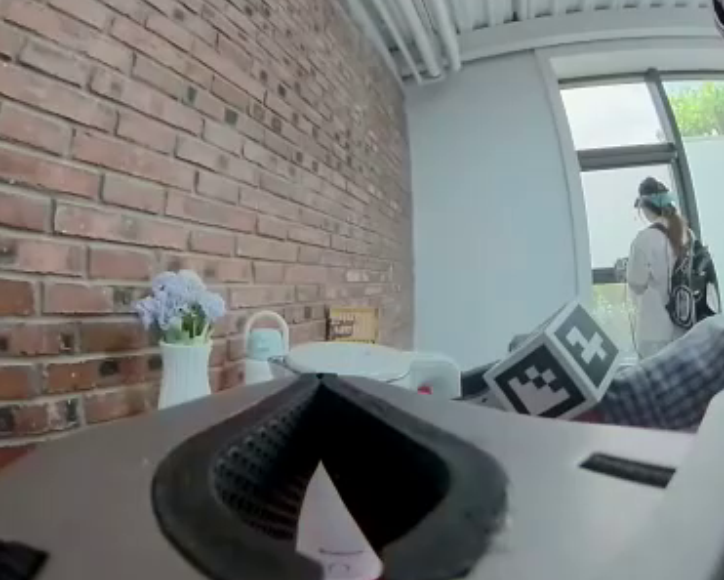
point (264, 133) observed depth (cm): 65.6
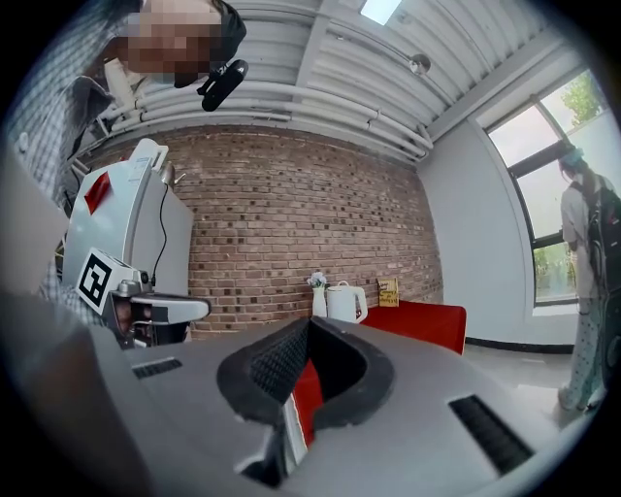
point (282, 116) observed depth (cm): 111.4
